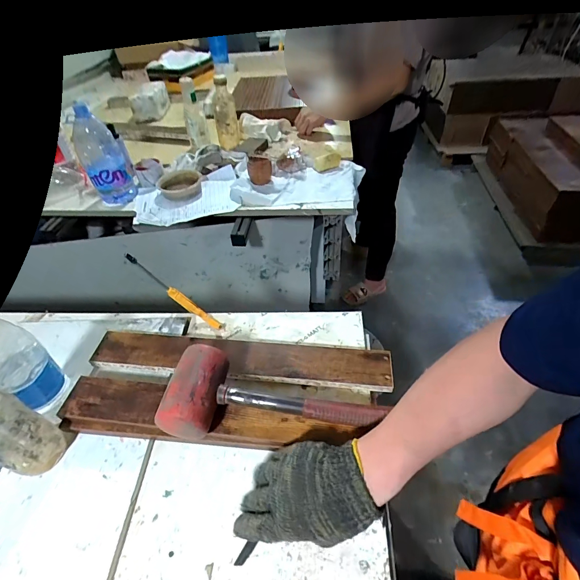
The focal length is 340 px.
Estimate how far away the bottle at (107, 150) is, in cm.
89.8
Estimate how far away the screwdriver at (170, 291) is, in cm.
60.7
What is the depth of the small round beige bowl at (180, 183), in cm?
96.5
